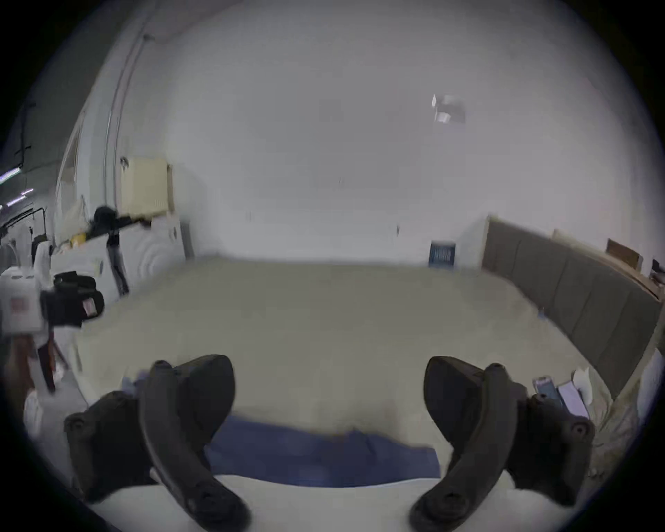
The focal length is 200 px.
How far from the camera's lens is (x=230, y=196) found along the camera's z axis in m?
1.218

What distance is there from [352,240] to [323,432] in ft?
3.316

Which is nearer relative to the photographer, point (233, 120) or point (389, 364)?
point (389, 364)

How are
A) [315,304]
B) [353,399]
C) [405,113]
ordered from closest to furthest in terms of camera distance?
[353,399] → [315,304] → [405,113]

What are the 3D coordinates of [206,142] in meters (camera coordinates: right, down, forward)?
(-0.964, -0.954, 1.111)

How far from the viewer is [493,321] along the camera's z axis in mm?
513

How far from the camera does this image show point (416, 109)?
2.785 feet

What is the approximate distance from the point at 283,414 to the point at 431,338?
43.5cm

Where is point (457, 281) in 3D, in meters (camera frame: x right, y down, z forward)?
(0.626, 0.075, 0.861)

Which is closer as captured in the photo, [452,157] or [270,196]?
[452,157]

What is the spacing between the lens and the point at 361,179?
1052 mm

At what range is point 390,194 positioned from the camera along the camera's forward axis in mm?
1051

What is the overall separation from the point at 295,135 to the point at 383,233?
2.656ft

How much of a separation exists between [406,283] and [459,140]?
3.045 ft

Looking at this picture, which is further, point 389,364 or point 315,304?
point 315,304

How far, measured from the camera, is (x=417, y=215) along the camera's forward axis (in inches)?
41.65

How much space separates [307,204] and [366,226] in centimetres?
37.9

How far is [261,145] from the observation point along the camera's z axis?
1074mm

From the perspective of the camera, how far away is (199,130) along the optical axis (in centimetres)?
108.4

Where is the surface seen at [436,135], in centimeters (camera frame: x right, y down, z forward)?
(60.6, -76.8, 88.2)

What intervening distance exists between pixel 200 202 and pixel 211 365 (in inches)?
65.20

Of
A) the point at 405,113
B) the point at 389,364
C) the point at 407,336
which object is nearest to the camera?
the point at 389,364

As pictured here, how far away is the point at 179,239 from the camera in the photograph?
1186 mm
